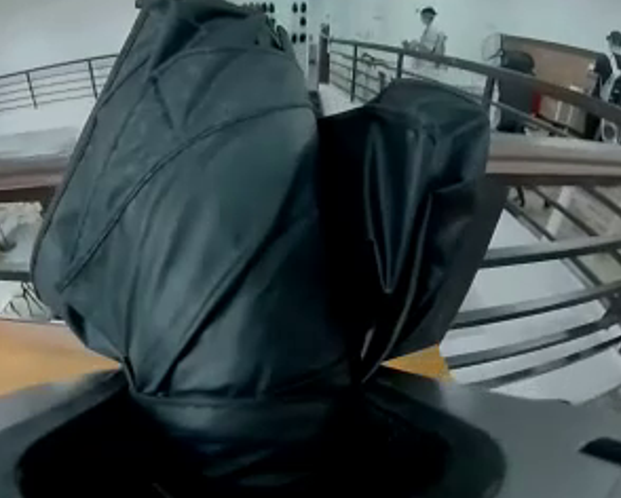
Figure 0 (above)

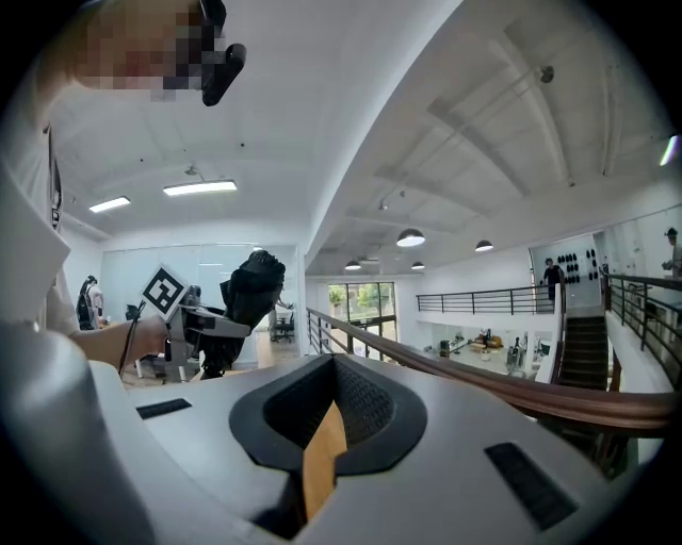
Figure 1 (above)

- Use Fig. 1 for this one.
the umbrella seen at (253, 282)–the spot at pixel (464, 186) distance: 4.82 m
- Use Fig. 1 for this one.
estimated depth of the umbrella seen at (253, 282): 0.26 m
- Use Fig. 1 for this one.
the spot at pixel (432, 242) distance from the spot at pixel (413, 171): 4.08 m
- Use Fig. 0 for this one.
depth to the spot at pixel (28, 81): 4.20 m
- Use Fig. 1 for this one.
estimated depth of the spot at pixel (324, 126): 1.83 m
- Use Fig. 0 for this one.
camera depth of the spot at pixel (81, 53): 4.30 m
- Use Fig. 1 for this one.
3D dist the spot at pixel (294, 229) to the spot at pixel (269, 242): 0.63 m
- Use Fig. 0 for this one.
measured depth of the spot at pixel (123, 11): 4.14 m
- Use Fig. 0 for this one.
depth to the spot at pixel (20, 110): 4.47 m
